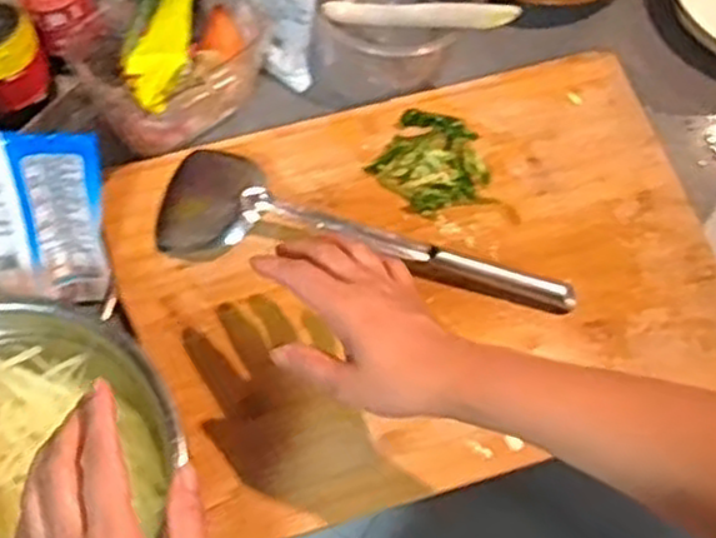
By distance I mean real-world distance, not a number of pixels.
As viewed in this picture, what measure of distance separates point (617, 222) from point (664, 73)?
0.171m

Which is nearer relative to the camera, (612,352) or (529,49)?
(612,352)

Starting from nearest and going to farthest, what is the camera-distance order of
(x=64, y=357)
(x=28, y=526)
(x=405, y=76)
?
(x=28, y=526), (x=64, y=357), (x=405, y=76)

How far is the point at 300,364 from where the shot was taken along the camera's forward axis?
55.4 centimetres

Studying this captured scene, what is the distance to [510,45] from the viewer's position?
84.7 centimetres

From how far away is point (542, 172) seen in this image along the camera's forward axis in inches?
30.25

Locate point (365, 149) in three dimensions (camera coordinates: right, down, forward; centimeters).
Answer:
(0.6, -10.1, 75.5)

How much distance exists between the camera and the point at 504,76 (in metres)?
0.780

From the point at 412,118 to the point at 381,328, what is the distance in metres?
0.298

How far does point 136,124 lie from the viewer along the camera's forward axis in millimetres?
708

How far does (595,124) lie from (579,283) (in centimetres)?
15.0

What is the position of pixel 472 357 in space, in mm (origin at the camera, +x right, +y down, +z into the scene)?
(65, 50, 505)

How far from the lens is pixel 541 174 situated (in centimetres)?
76.9

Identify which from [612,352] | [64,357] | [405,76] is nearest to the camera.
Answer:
[64,357]

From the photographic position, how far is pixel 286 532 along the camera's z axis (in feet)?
2.116

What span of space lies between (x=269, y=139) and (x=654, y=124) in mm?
340

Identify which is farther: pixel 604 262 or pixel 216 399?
pixel 604 262

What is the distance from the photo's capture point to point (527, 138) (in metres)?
0.768

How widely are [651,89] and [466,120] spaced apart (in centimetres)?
19.1

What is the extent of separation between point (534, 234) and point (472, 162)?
0.079m

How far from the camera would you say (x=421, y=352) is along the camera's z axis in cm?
51.5

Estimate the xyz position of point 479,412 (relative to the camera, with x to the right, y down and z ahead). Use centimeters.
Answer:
(6.6, 7.9, 49.3)

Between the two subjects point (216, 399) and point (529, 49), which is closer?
point (216, 399)
